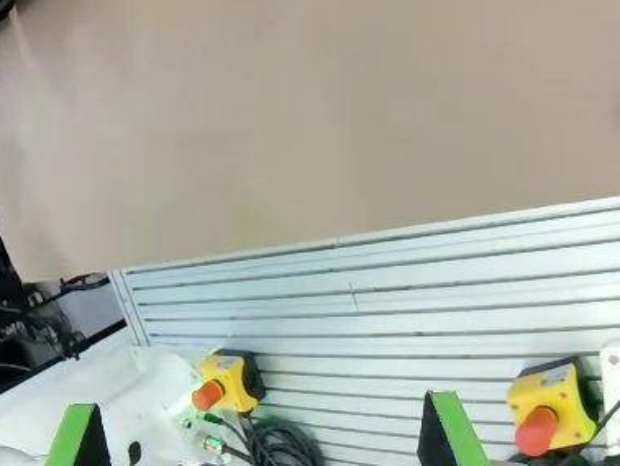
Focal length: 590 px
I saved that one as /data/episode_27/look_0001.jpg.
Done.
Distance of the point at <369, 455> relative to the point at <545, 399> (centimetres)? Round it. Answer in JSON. {"result_cm": 34}
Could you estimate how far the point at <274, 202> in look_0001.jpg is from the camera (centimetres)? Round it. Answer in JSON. {"result_cm": 56}
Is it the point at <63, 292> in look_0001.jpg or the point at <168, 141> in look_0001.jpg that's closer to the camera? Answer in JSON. {"result": "point at <168, 141> in look_0001.jpg"}
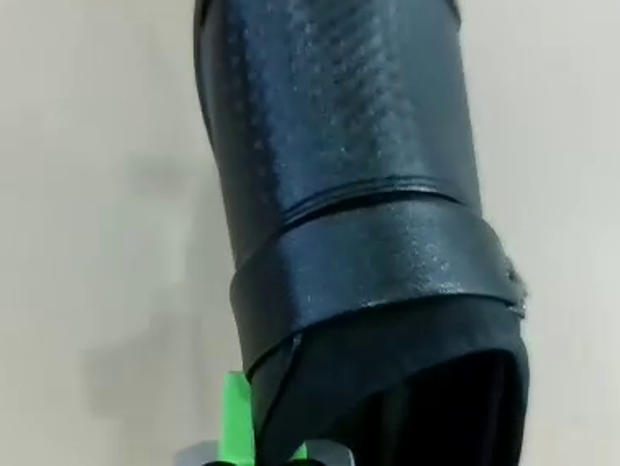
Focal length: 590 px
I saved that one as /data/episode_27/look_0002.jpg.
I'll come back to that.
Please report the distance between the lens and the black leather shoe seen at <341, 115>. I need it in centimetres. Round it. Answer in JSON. {"result_cm": 14}
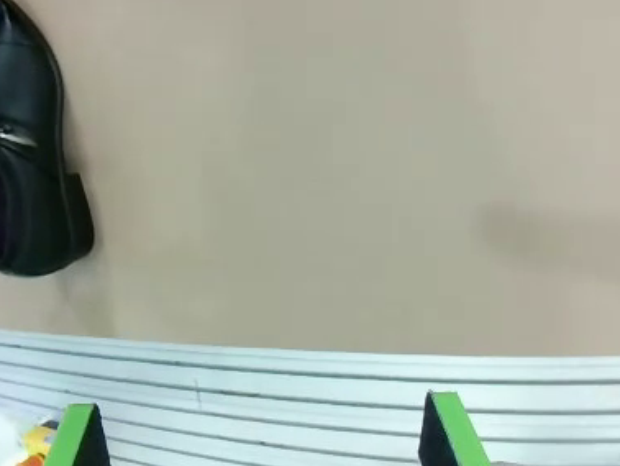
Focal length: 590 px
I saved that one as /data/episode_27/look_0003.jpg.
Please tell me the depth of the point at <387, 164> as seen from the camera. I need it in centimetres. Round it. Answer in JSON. {"result_cm": 39}
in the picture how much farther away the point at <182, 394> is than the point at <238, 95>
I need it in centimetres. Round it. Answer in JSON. {"result_cm": 26}
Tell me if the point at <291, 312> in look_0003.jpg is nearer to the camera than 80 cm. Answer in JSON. {"result": true}
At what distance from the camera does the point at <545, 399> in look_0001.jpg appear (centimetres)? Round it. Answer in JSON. {"result_cm": 55}
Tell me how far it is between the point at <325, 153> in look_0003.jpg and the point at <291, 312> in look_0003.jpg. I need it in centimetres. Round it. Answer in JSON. {"result_cm": 12}
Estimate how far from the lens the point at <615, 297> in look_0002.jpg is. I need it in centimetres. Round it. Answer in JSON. {"result_cm": 34}
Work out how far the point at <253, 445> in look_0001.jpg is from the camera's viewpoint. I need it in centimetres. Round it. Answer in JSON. {"result_cm": 91}
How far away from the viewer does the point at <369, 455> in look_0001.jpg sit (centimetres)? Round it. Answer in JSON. {"result_cm": 82}
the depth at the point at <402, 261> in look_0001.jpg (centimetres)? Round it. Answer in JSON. {"result_cm": 67}
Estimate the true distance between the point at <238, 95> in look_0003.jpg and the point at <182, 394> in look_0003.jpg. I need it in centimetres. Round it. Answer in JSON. {"result_cm": 40}
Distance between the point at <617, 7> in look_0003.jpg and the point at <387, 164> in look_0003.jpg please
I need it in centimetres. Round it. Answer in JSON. {"result_cm": 18}
